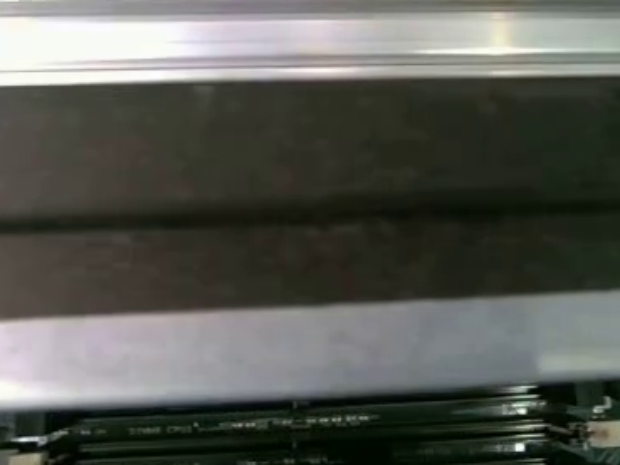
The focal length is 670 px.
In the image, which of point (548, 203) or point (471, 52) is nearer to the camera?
point (548, 203)

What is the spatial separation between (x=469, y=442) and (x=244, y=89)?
0.532 ft

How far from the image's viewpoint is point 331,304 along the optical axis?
0.039 m

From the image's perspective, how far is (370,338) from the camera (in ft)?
0.126

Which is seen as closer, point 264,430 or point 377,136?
point 377,136

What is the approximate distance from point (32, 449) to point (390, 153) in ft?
0.500

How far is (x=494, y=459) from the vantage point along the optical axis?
7.05 inches

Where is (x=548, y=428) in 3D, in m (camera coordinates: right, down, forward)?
(0.064, 0.053, 0.178)

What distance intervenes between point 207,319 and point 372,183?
1.2cm

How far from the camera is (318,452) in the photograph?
0.179m

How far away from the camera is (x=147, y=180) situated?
0.038 metres

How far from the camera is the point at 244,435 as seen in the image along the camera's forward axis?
179 mm

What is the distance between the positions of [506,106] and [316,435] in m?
0.153

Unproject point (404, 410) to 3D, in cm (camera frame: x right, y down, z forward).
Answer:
(2.5, 4.8, 18.1)

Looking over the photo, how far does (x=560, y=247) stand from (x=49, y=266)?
0.030m

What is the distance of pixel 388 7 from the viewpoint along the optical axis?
229 mm

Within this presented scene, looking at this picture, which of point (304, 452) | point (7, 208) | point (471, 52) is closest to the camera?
point (7, 208)

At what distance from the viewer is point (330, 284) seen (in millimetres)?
39

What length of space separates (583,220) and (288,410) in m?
0.150

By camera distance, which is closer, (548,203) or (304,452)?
(548,203)

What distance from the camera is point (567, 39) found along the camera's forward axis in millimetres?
232

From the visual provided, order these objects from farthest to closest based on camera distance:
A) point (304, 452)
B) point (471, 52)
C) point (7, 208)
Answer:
point (471, 52) > point (304, 452) > point (7, 208)

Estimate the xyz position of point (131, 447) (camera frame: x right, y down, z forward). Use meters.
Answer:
(-0.046, 0.056, 0.176)
